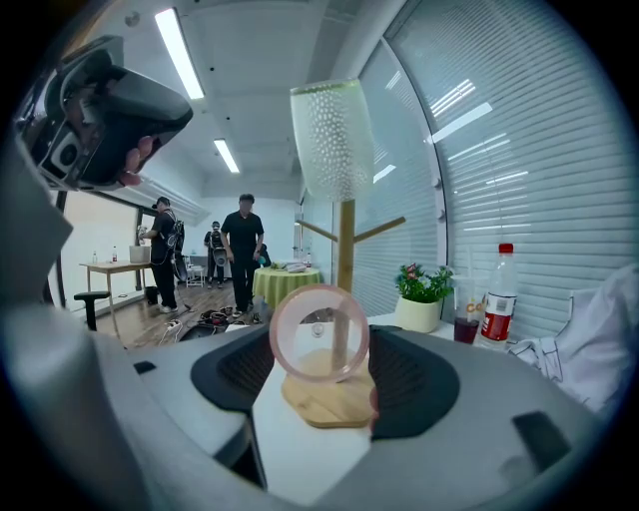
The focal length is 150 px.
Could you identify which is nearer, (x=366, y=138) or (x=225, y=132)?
(x=366, y=138)

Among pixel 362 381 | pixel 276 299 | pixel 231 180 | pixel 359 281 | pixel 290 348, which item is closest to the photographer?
pixel 290 348

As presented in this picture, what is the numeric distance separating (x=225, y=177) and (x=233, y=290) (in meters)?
3.133

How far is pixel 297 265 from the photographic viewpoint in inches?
68.39

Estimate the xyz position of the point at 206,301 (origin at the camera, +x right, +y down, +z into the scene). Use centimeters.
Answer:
(-197.9, 86.3, 212.1)

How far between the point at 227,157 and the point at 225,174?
1.580m

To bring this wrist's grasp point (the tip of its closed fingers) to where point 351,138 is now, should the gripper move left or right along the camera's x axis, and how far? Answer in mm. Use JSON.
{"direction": "right", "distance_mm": 29}

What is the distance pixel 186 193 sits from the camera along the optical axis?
2815 mm

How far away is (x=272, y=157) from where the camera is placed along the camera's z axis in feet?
10.558

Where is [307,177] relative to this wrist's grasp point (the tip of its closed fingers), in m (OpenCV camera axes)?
(-0.007, -0.122, 0.024)

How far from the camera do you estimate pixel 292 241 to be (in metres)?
3.965

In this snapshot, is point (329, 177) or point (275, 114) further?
point (275, 114)

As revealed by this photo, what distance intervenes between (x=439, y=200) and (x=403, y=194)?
0.599 ft

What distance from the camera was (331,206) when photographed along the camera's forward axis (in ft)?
4.789

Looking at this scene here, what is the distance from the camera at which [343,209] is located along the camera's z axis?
16.8 centimetres

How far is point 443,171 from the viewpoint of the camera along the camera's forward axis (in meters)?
0.373

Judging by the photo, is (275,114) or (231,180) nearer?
(275,114)

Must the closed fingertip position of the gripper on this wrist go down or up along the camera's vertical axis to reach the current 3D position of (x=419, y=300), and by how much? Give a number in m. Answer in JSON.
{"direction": "down", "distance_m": 0.081}

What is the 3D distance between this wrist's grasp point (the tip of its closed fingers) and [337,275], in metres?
0.083

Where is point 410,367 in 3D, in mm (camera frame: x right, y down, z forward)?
(38, 50, 49)

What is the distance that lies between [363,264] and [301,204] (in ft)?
11.077

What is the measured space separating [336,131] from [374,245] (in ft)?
2.420

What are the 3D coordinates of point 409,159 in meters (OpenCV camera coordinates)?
(0.353, -0.373, 0.502)

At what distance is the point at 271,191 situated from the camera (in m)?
3.857

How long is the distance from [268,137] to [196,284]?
12.093 feet

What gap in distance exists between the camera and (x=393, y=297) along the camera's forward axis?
61.5 cm

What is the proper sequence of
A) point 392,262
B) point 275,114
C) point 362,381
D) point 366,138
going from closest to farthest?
point 366,138 → point 362,381 → point 392,262 → point 275,114
